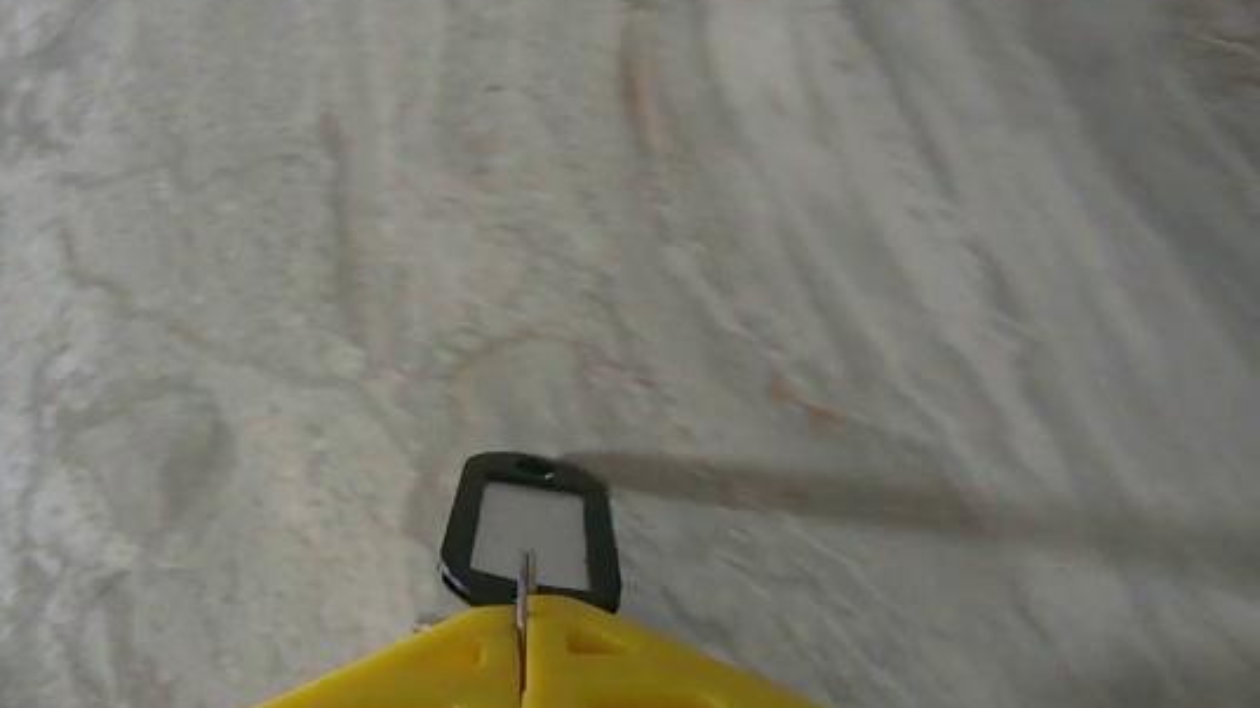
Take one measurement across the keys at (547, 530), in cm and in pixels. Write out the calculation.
Actual size: about 2.2 cm
Edge pixels: (448, 527), (612, 533)
Size in the image = sqrt((612 - 448)^2 + (533 - 527)^2) = 164 px
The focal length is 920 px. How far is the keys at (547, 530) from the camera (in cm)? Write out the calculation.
Distance from the camera = focal length * actual size / size in the image = 920 * 2.2 / 164 = 12.3 cm
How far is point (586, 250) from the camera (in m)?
0.153
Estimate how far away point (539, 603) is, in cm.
9.0
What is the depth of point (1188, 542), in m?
0.119
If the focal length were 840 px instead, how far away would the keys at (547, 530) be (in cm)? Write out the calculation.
Distance from the camera = focal length * actual size / size in the image = 840 * 2.2 / 164 = 11.3 cm
